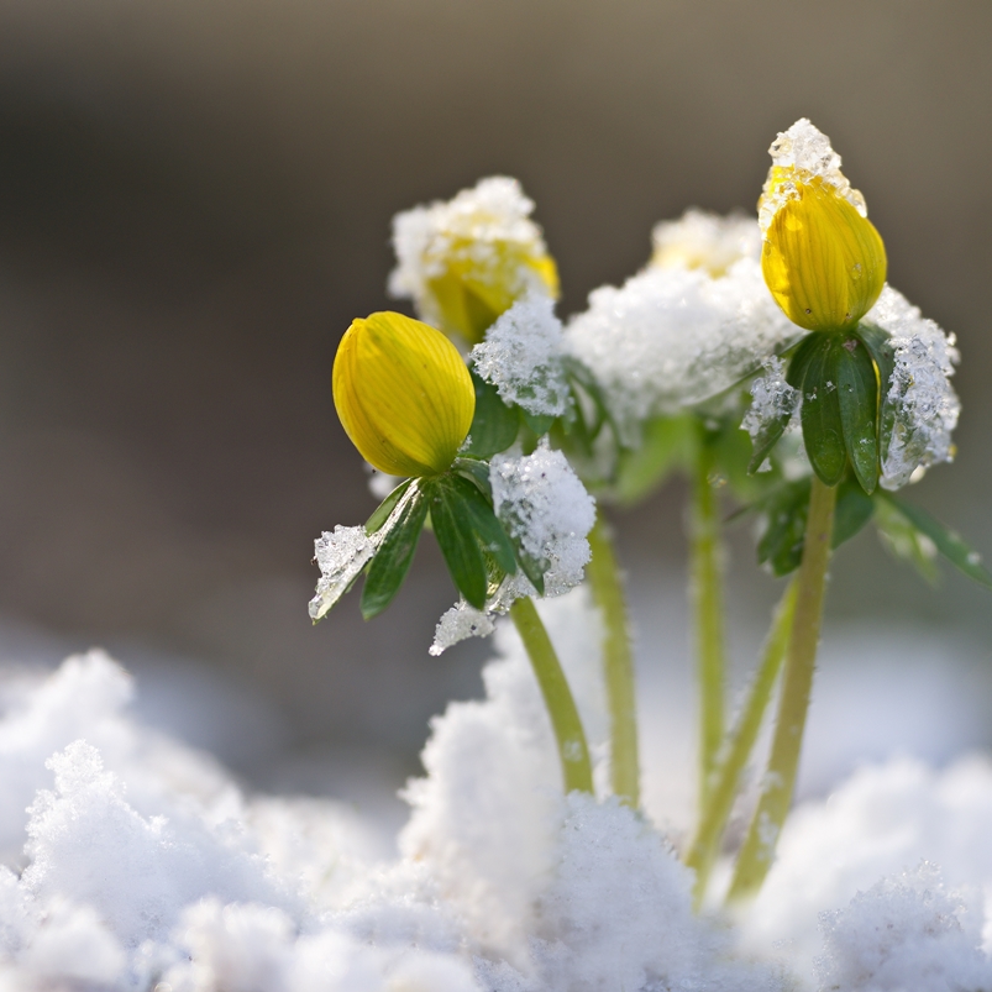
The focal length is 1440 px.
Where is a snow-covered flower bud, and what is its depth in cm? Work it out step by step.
Position in the image: (818, 235)
Edge pixels: (792, 126), (838, 329)
Span in pixels = √((838 − 792)² + (329 − 126)²) = 208 px
True span ≈ 2.1 cm
Depth = focal length × true span / span in pixels = 1440 × 2.1 / 208 = 14.5 cm
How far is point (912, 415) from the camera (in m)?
0.146
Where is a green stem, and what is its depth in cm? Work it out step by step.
Position in the image: (792, 701)
Edge pixels: (750, 897), (832, 488)
Span in pixels = √((832 − 750)² + (897 − 488)²) = 417 px
True span ≈ 4.8 cm
Depth = focal length × true span / span in pixels = 1440 × 4.8 / 417 = 16.6 cm
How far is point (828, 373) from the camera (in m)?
0.150
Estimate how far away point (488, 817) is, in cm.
17.3
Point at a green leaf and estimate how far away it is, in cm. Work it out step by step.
Position in the image: (860, 409)
Edge pixels: (851, 336), (867, 494)
Span in pixels = √((867 − 851)² + (494 − 336)²) = 159 px
True span ≈ 1.6 cm
Depth = focal length × true span / span in pixels = 1440 × 1.6 / 159 = 14.5 cm
